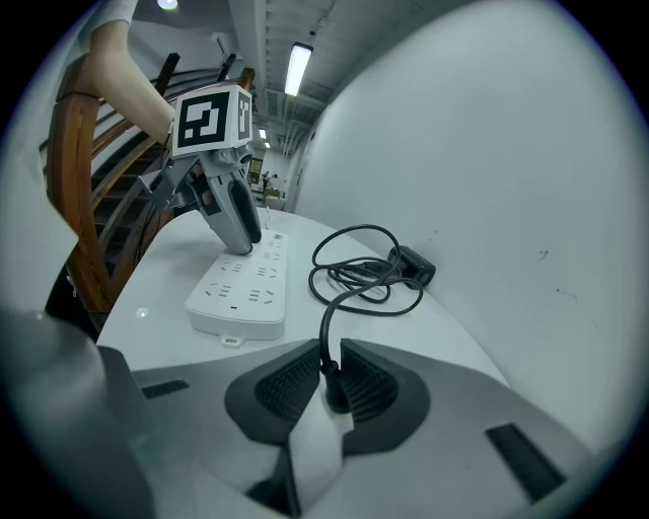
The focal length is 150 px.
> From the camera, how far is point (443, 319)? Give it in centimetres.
About 24.6 cm.
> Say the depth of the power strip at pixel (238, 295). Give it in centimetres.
It's about 13.2 cm away.
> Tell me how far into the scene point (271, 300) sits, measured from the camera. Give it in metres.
I'd say 0.141 m.
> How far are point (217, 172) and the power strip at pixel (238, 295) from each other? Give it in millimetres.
Close to 130 mm.
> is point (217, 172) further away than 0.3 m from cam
no
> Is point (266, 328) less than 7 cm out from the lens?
no
